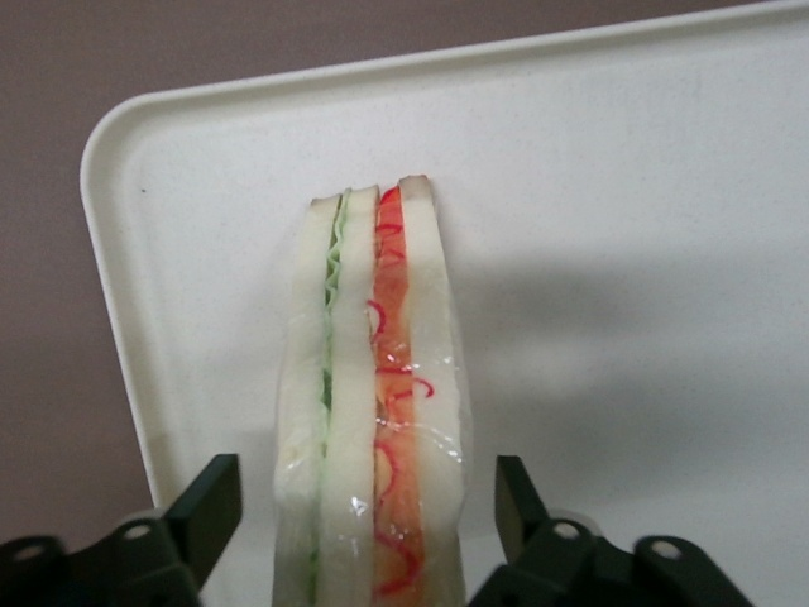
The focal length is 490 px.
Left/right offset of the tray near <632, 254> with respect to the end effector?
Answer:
right: 3.9 inches
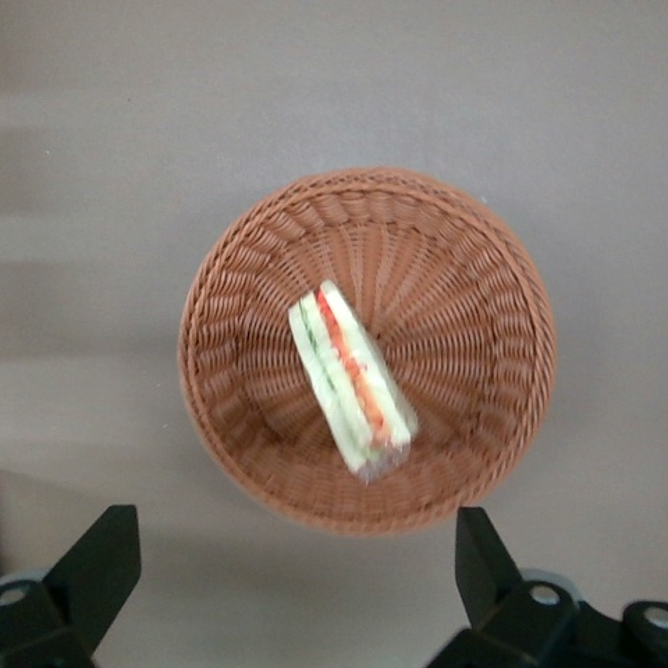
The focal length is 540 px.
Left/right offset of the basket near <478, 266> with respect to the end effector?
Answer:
right: 4.8 inches
